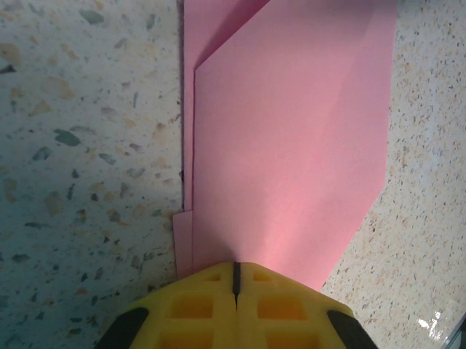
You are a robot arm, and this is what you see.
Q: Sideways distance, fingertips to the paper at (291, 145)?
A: right 0.7 in
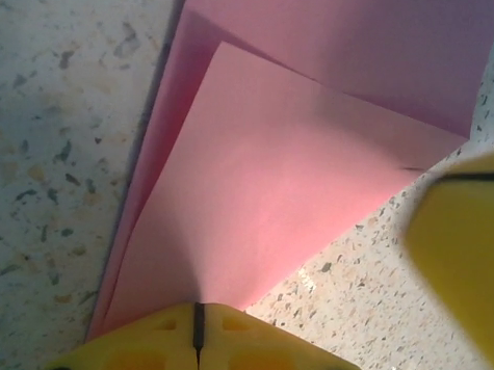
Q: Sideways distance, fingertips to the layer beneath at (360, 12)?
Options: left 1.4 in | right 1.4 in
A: right 1.4 in
